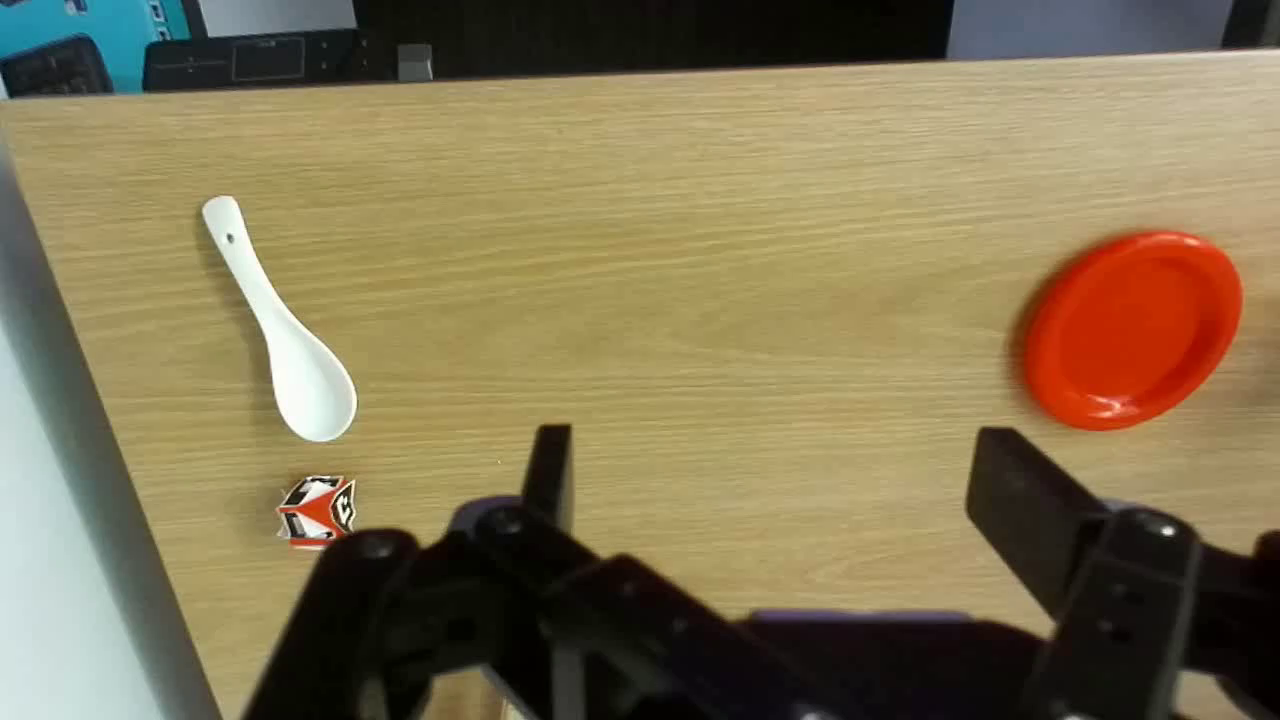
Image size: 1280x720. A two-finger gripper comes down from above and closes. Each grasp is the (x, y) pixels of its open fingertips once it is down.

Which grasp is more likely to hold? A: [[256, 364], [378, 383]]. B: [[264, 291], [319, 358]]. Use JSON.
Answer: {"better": "A", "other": "too_narrow"}

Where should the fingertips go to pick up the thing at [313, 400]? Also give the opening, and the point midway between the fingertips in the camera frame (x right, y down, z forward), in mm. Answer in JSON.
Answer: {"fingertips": [[251, 334], [332, 316]], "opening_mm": 47, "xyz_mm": [-198, -21, 417]}

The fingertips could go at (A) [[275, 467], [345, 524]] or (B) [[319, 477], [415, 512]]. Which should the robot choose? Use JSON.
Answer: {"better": "A", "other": "finger_hits_object"}

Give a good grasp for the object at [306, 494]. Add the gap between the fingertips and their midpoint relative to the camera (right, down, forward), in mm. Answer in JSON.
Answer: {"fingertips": [[276, 476], [373, 513]], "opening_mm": 62, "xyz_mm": [-197, 83, 459]}

